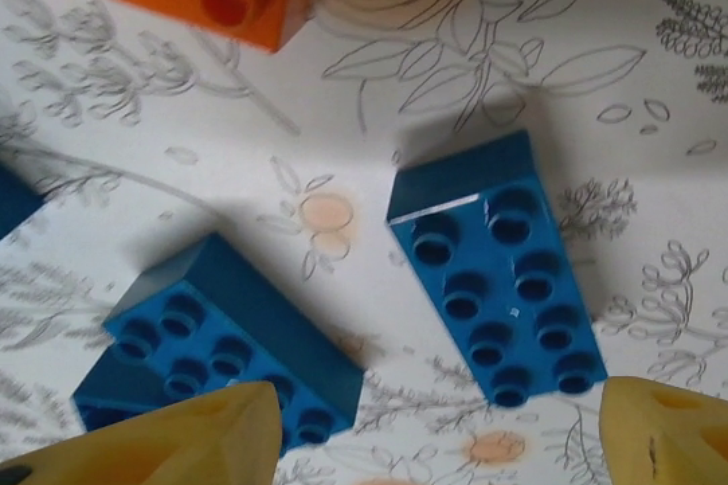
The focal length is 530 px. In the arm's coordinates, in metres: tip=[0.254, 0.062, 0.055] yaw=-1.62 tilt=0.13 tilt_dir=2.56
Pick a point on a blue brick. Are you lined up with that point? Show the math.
Blue brick: pixel (19, 203)
Where the gripper would land: (445, 310)
Gap right in the image: about -0.103 m
Gap up in the image: about 0.016 m
Image right, in the arm's axes = (cos(yaw), sin(yaw)) = (cos(-1.62), sin(-1.62)) = (-0.049, -0.999)
Image up, in the arm's axes = (-sin(yaw), cos(yaw)) = (0.999, -0.049)
Move = gap right * image right + gap up * image up = -0.103 * (-0.049, -0.999) + 0.016 * (0.999, -0.049) = (0.021, 0.102) m
New position = tip + move = (0.254, 0.062) + (0.021, 0.102) = (0.275, 0.164) m
Distance to move = sqrt(0.021^2 + 0.102^2) = 0.104 m
Lined up (within 0.02 m)? 0.104 >= 0.02, so no
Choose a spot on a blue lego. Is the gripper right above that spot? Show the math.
Blue lego: pixel (470, 214)
Where the gripper would land: (445, 310)
Gap right in the image: about 0.005 m
Gap up in the image: about 0.024 m
Image right, in the arm's axes = (cos(yaw), sin(yaw)) = (cos(-1.62), sin(-1.62)) = (-0.049, -0.999)
Image up, in the arm's axes = (-sin(yaw), cos(yaw)) = (0.999, -0.049)
Move = gap right * image right + gap up * image up = 0.005 * (-0.049, -0.999) + 0.024 * (0.999, -0.049) = (0.024, -0.006) m
New position = tip + move = (0.254, 0.062) + (0.024, -0.006) = (0.278, 0.056) m
Distance to move = sqrt(0.024^2 + (-0.006)^2) = 0.025 m
Lined up (within 0.02 m)? 0.025 >= 0.02, so no
